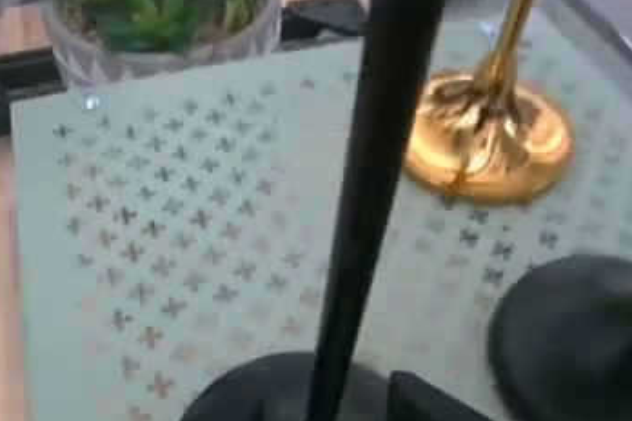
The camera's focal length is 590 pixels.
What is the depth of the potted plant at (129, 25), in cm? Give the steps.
Physical span ≈ 12.0 cm
Edges: (46, 25), (278, 25)
Apparent span = 278 − 46 = 232 px
Depth = focal length × physical span ÷ apparent span = 590 × 12.0 ÷ 232 = 30.5 cm
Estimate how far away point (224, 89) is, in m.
0.228
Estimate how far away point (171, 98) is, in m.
0.225
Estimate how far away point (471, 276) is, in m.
0.178
